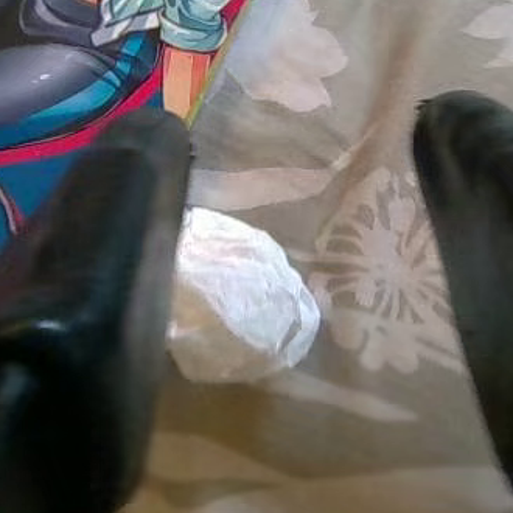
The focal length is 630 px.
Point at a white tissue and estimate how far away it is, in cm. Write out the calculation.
Position in the image: (246, 313)
Edges: (238, 381), (255, 228)
Span in the image = sqrt((255 - 238)**2 + (381 - 228)**2) = 154 px
Real span ~ 3.7 cm
Distance = focal length * real span / span in the image = 630 * 3.7 / 154 = 15.1 cm
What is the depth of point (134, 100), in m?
0.163
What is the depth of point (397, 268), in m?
0.173
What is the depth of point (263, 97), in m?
0.180
